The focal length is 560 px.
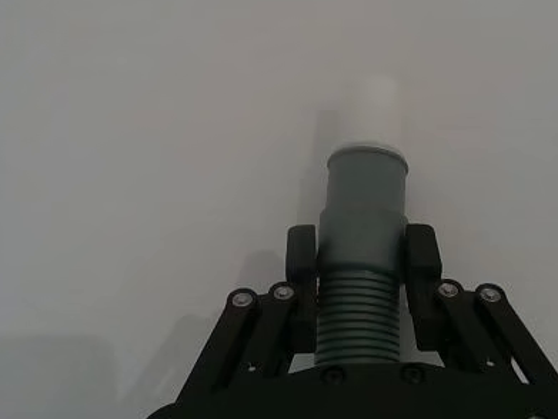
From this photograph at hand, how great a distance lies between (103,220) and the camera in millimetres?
215

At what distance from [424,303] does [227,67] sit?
0.139 meters

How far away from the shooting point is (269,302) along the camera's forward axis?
0.144 m

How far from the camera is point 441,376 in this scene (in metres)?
0.109

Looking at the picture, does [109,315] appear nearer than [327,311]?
No

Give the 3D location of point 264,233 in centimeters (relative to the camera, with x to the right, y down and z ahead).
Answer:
(-0.5, 0.8, 20.1)

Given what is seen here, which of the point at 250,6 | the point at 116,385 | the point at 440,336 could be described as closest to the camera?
the point at 440,336

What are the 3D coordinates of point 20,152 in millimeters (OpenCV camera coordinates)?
(-103, -23, 237)

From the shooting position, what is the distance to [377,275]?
0.484ft

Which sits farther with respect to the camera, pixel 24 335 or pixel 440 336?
pixel 24 335

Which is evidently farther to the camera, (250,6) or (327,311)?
(250,6)

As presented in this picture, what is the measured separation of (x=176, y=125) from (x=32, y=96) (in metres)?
0.069

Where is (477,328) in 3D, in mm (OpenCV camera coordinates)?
(46, 27, 126)

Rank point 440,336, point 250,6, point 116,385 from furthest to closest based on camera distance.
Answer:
1. point 250,6
2. point 116,385
3. point 440,336

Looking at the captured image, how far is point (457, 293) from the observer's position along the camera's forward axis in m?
0.136

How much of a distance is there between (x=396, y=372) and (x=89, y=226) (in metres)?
0.142

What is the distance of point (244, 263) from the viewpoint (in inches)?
7.76

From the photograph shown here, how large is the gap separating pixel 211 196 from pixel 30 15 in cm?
14.1

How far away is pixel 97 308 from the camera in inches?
7.92

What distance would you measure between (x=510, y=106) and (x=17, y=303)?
0.185 metres

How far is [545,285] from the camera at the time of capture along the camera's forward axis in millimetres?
162

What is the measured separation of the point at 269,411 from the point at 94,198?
13.9cm

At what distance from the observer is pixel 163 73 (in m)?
0.239
